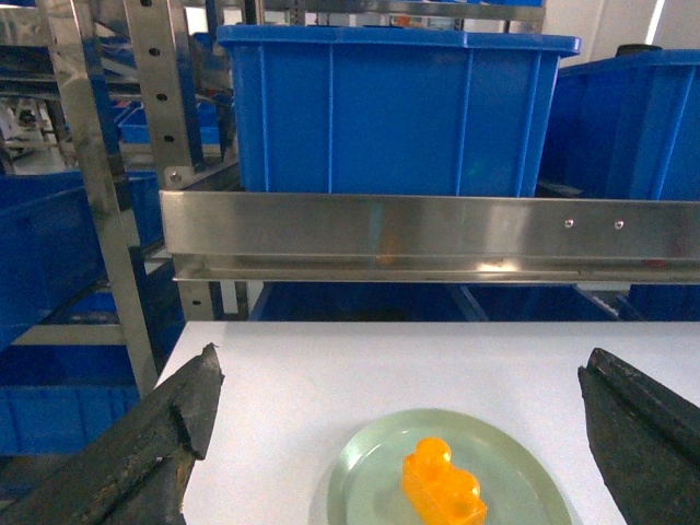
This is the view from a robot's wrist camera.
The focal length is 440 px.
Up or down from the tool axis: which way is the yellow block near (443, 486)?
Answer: down
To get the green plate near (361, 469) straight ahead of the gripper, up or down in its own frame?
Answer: down
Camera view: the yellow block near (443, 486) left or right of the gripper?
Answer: right
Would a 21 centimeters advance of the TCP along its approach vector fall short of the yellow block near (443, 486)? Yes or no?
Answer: no
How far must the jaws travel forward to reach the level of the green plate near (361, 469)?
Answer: about 0.157 meters
